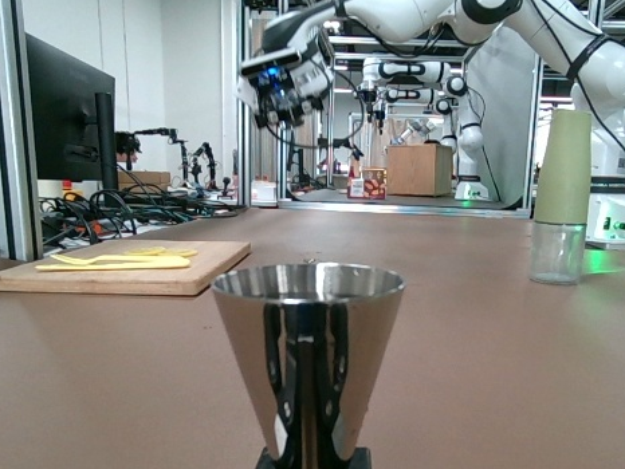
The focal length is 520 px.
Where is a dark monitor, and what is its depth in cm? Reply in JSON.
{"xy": [70, 91], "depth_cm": 130.5}
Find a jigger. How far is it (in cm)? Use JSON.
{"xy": [309, 326], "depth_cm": 11.0}
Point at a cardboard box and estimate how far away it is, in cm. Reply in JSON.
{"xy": [419, 168], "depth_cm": 332.1}
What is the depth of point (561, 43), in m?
0.936
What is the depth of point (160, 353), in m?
0.403
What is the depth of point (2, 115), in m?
0.675
